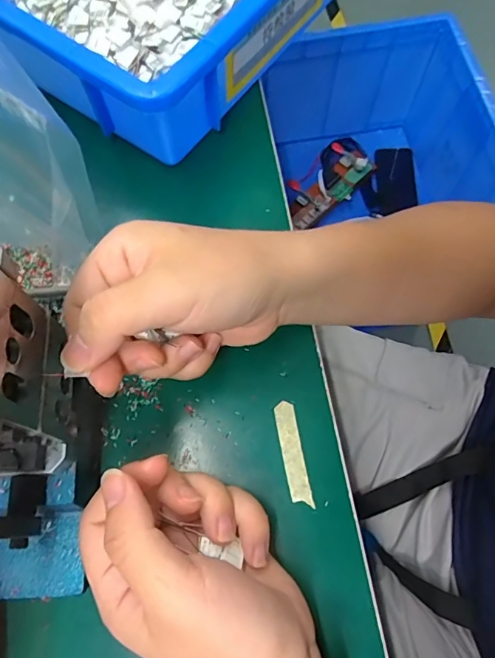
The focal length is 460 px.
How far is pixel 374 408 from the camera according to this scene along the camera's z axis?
47.0 cm

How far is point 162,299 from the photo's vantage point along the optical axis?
0.656 feet

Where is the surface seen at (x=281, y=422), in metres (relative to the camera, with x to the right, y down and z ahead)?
(0.021, 0.059, 0.284)

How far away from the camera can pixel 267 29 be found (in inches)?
13.67

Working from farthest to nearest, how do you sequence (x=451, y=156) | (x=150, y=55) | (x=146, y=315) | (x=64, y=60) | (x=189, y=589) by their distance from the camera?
(x=451, y=156) > (x=150, y=55) > (x=64, y=60) > (x=146, y=315) > (x=189, y=589)

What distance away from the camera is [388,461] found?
479mm

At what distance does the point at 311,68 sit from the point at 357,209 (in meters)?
0.264

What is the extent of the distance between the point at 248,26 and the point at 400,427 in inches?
14.56

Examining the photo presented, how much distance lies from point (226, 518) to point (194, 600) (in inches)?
2.05

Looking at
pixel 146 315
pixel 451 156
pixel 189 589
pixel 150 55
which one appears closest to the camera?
pixel 189 589

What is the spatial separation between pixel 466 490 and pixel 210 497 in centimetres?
28.7

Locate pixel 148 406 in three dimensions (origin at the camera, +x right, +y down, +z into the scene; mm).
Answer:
(-63, 49, 289)

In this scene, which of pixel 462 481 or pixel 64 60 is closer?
pixel 64 60

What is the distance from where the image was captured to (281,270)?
0.752 feet

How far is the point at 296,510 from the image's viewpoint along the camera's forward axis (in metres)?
0.265

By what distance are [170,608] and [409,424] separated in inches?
13.83

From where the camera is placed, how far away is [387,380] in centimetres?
46.6

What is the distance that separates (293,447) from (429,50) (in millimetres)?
872

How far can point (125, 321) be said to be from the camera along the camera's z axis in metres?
0.197

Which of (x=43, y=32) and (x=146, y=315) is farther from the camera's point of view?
(x=43, y=32)

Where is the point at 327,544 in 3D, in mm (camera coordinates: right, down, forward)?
(46, 124, 257)

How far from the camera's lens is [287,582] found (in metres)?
0.225

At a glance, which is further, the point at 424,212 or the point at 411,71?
the point at 411,71
